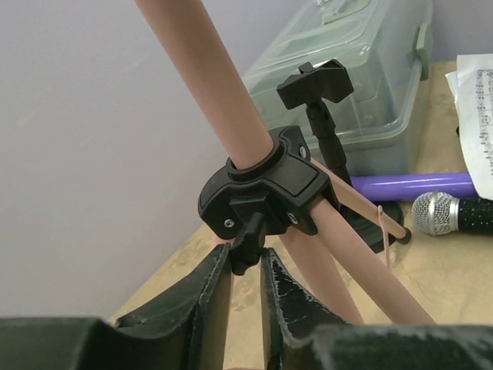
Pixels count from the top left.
### To get the purple microphone farther from the gripper, should someone slide it left or right in the camera image?
Right

### Of the two upright gridlines in a rule-of-thirds overlay, which one, left or right, is closer to the purple microphone?
Right

